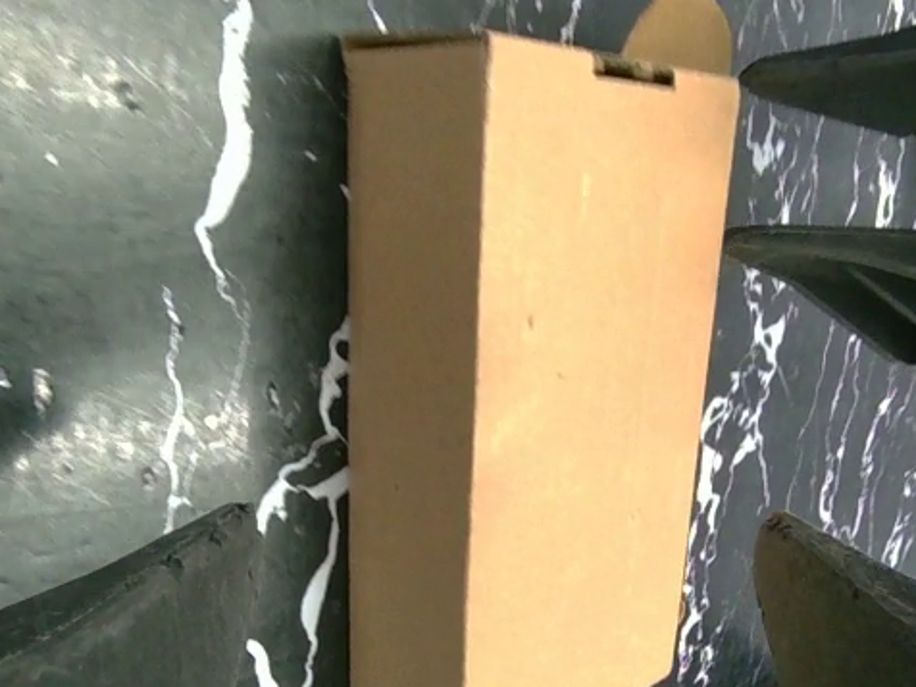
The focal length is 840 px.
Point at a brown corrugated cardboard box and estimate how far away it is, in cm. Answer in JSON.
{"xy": [541, 151], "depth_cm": 17.2}
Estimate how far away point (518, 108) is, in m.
0.166
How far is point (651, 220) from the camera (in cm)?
20.4
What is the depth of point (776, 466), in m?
0.411
